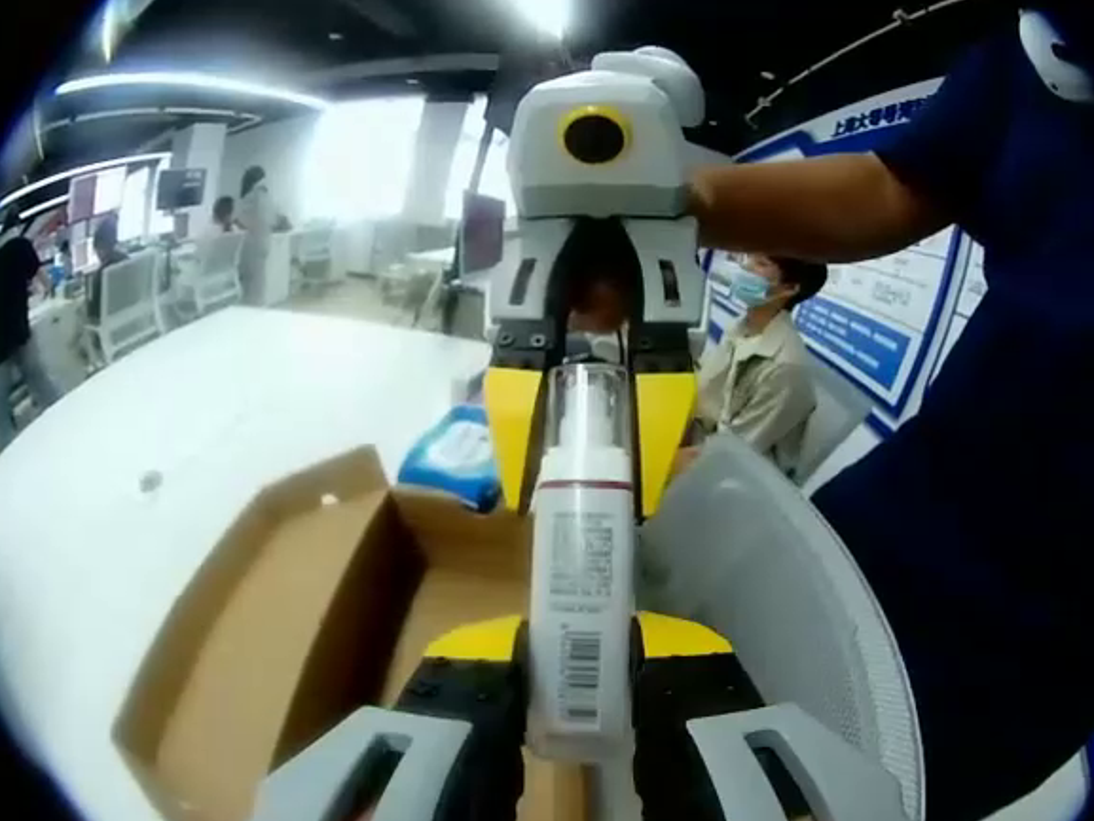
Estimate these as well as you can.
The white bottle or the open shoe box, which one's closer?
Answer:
white bottle
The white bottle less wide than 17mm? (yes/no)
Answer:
No.
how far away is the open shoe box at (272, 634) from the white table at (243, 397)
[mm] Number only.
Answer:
509
